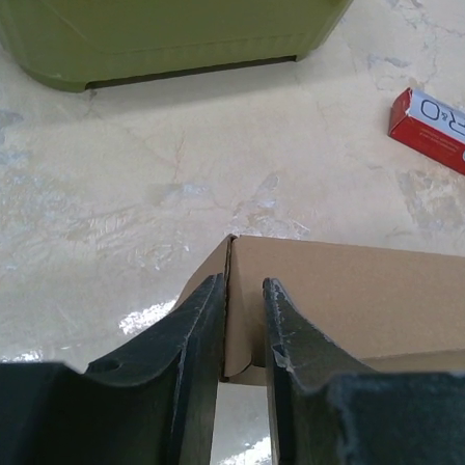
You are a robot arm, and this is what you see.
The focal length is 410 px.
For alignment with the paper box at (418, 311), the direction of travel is right.
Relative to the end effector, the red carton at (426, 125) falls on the right.
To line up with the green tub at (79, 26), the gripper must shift left.
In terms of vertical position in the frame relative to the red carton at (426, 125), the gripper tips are further down.
